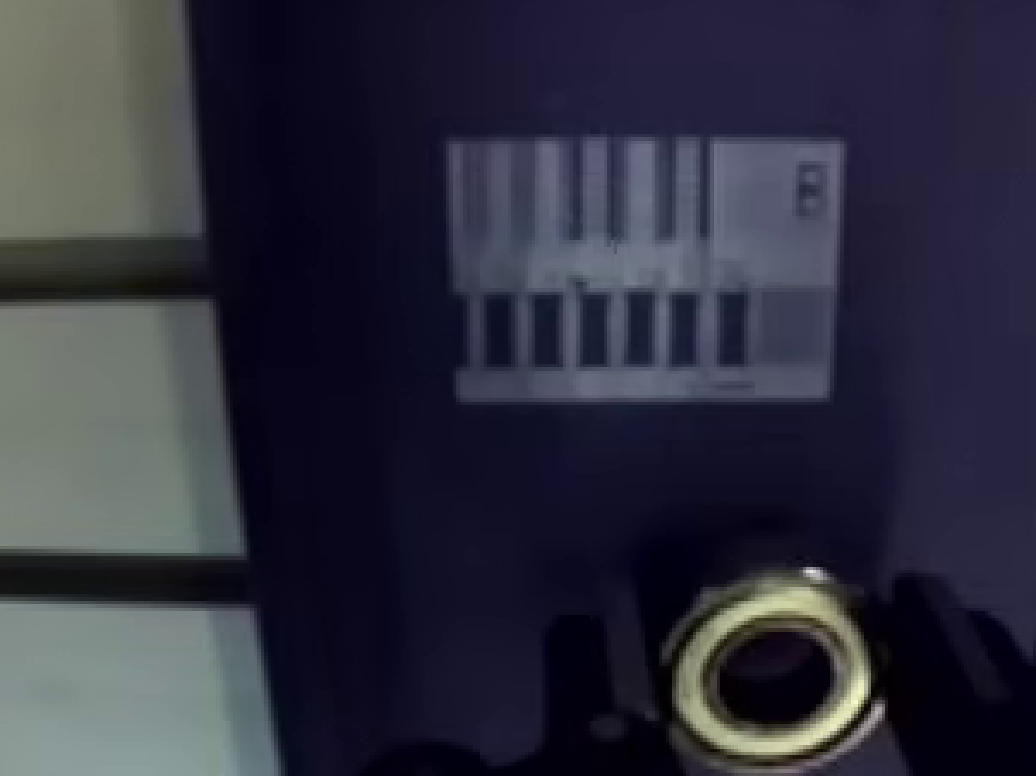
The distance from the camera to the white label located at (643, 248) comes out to 7 inches.
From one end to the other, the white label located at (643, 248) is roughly 2 inches.
